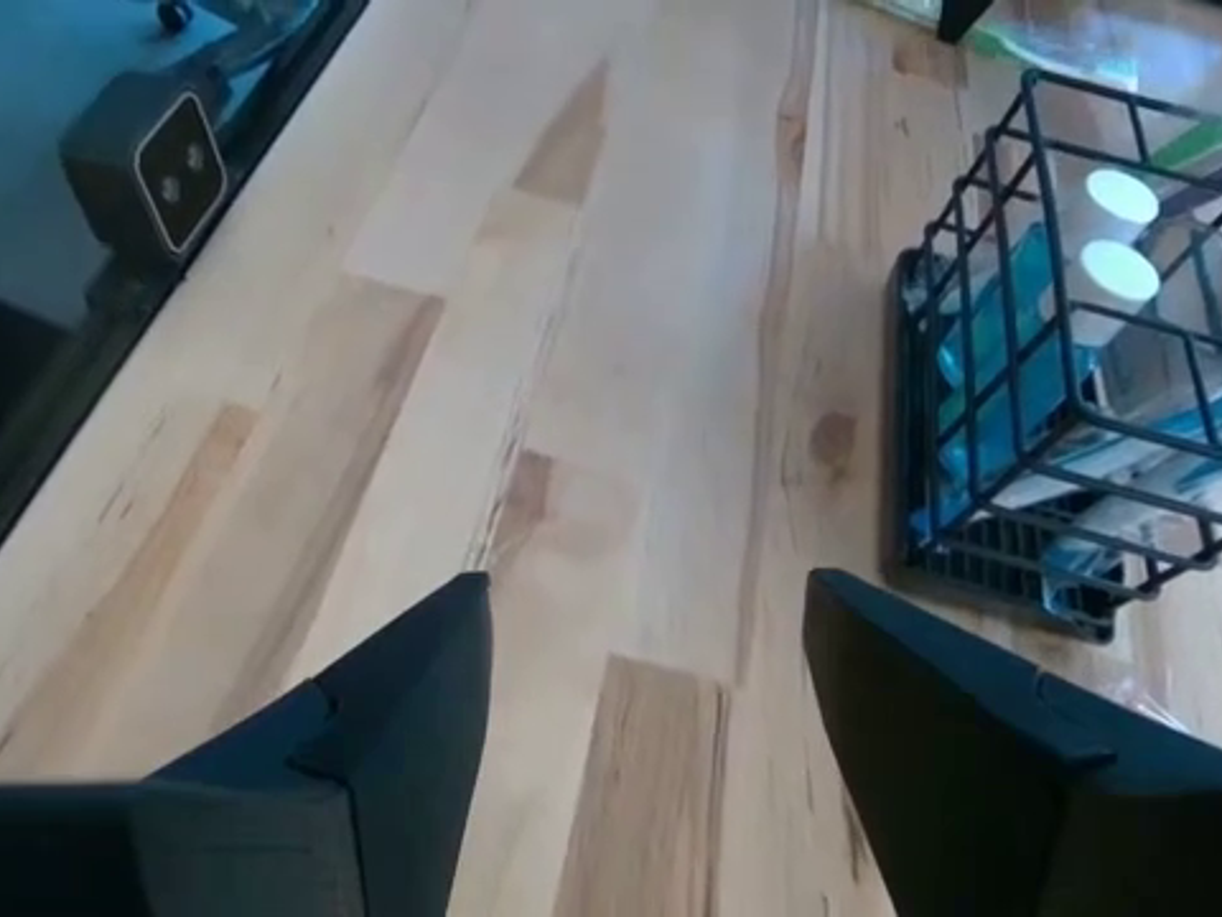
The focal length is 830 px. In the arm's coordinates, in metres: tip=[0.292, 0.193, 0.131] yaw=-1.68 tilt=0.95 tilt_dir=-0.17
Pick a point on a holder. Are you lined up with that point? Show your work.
Holder: at (971, 543)
Spot straight below the gripper: (572, 814)
Gap right in the image ≈ 0.129 m
Gap up in the image ≈ 0.082 m
Image right, in the arm's axes = (cos(yaw), sin(yaw)) = (cos(-1.68), sin(-1.68)) = (-0.109, -0.994)
Image up, in the arm's axes = (-sin(yaw), cos(yaw)) = (0.994, -0.109)
Move = gap right * image right + gap up * image up = 0.129 * (-0.109, -0.994) + 0.082 * (0.994, -0.109) = (0.067, -0.137) m
Goal = tip + move = (0.292, 0.193) + (0.067, -0.137) = (0.359, 0.056) m
Length of the move = sqrt(0.067^2 + (-0.137)^2) = 0.153 m
Lined up (within 0.02 m)? 0.153 >= 0.02, so no
